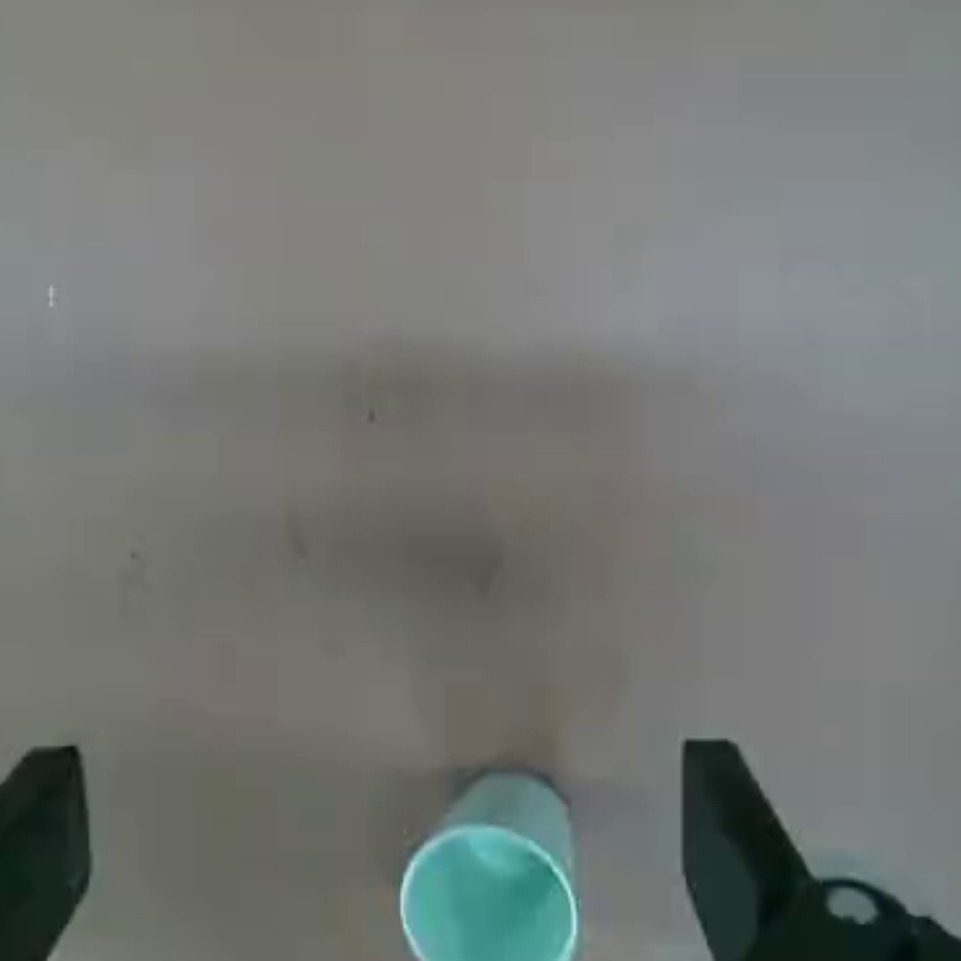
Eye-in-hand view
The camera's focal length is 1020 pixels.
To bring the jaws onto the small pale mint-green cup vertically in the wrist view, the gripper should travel 0.228m down.
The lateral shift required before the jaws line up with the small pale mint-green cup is 0.026m right.
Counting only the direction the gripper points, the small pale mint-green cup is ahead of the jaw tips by 0.304m.
